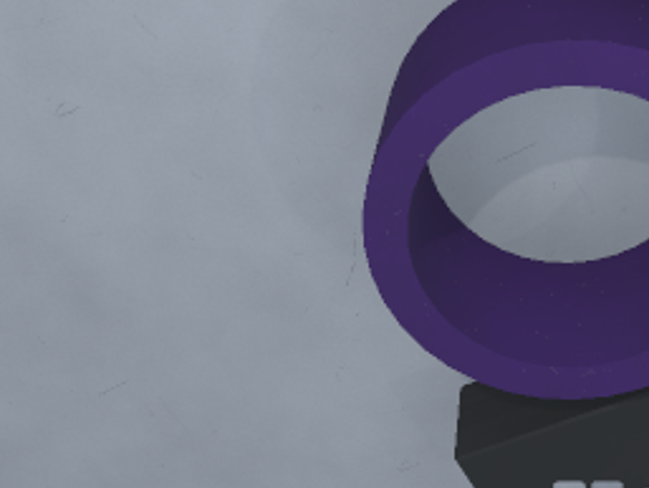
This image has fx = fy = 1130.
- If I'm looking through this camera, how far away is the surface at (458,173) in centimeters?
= 30.7
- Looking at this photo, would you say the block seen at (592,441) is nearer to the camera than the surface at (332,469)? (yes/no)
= yes
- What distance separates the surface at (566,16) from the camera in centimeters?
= 24.2
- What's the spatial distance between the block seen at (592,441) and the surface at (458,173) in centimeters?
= 8.3
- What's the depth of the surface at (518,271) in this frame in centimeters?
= 31.0
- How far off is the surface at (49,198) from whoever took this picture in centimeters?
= 33.2
